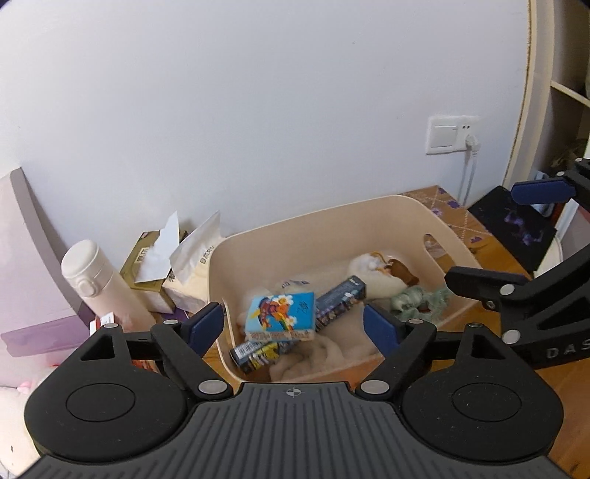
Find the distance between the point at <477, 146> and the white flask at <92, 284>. About 756 millimeters
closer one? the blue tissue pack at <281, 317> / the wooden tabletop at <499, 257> The blue tissue pack
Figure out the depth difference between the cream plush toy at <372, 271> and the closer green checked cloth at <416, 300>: About 56 millimeters
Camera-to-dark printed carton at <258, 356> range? About 244 millimeters
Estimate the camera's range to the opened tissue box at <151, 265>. About 373 millimeters
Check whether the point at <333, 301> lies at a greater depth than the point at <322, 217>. No
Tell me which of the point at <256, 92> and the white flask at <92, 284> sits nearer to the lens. The white flask at <92, 284>
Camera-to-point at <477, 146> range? About 513 millimeters
